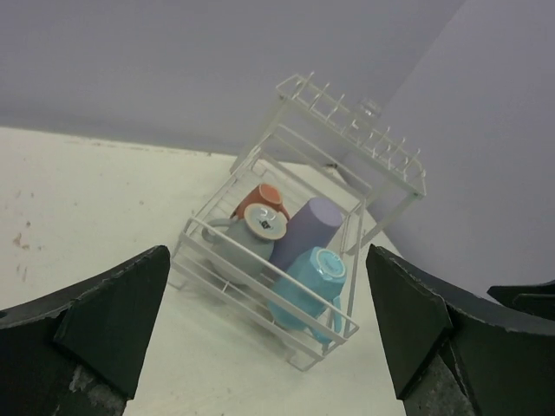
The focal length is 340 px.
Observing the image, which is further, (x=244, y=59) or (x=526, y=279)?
(x=526, y=279)

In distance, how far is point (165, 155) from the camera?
68.7cm

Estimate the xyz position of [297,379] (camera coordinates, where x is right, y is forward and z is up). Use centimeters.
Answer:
(2.2, 48.8, -24.5)

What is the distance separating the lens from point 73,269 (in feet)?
1.420

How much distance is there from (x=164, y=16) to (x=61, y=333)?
610 mm

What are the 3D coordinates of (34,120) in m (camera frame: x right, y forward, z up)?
(-0.433, 0.582, 0.157)

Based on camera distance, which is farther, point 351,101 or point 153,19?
point 351,101

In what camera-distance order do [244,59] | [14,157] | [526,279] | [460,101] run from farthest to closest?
[460,101] → [526,279] → [244,59] → [14,157]

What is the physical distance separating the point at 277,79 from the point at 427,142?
43.6cm

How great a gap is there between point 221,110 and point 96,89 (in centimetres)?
24.9

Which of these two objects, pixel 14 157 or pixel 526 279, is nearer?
pixel 14 157

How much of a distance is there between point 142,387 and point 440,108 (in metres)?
0.884

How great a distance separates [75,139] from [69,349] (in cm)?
62.1

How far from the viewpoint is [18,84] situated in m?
0.534

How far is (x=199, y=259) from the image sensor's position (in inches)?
21.52

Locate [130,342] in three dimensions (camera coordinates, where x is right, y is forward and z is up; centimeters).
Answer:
(-5.1, 11.2, -4.4)

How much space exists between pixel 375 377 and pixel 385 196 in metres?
0.558

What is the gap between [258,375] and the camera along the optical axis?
46.1cm

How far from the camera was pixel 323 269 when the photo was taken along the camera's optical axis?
1.443ft

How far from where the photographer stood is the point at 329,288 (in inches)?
17.24

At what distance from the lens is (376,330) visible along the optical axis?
64.4 cm

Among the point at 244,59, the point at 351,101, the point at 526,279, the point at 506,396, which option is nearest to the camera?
the point at 506,396

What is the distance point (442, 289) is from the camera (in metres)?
0.096
